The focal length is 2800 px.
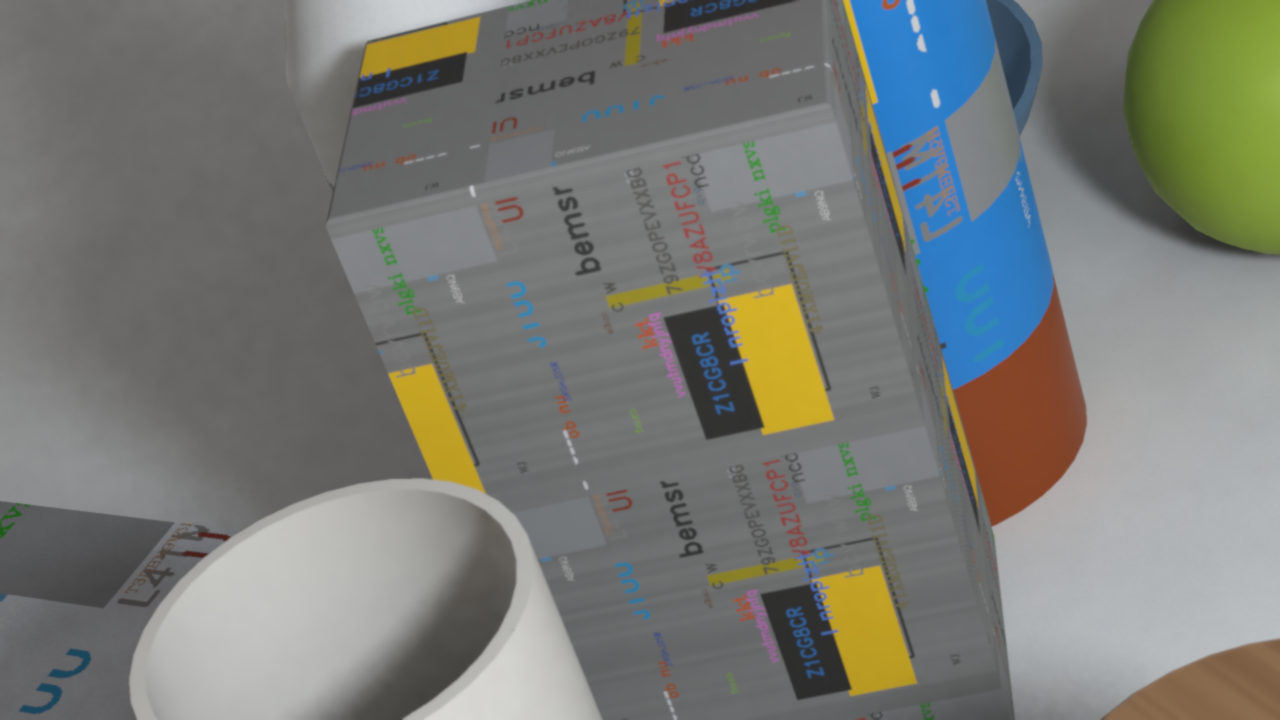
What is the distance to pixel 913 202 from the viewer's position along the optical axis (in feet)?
1.909

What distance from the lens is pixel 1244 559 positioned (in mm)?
599

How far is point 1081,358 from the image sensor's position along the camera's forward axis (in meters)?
0.671

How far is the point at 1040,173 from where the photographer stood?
2.426 ft

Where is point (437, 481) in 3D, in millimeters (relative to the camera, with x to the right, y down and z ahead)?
(-37, 22, 511)

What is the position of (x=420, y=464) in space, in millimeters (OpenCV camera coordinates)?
(-56, 27, 715)

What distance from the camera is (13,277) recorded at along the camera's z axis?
2.807 ft

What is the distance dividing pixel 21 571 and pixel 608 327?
25.3 centimetres

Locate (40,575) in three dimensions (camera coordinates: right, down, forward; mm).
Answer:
(-151, 54, 705)

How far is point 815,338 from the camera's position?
515 millimetres

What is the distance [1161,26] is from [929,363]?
0.138 meters

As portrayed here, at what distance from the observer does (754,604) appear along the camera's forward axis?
1.815 ft

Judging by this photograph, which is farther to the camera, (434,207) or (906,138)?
(906,138)

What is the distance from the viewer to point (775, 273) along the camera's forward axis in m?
0.507

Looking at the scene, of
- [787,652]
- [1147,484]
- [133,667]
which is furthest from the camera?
[1147,484]

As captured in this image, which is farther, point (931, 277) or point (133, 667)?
point (931, 277)

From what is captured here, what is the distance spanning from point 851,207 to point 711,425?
0.055m

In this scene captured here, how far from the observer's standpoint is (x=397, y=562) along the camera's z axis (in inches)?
20.63

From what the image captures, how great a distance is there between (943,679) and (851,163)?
0.121 m

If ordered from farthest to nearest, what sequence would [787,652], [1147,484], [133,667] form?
[1147,484]
[787,652]
[133,667]

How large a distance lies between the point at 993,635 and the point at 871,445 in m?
0.066

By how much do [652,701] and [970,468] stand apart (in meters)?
0.090

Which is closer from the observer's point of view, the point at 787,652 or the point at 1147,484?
the point at 787,652
